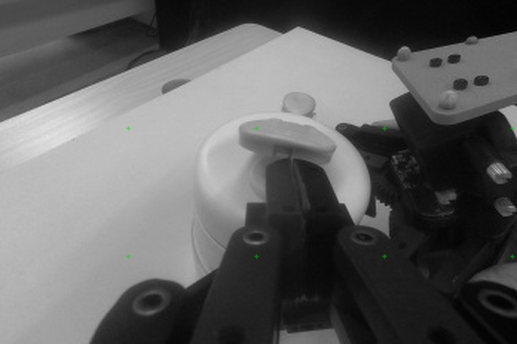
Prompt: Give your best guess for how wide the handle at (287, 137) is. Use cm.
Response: 1.2

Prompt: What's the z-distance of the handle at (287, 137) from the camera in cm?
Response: 9.7

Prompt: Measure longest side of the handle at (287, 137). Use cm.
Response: 3.0

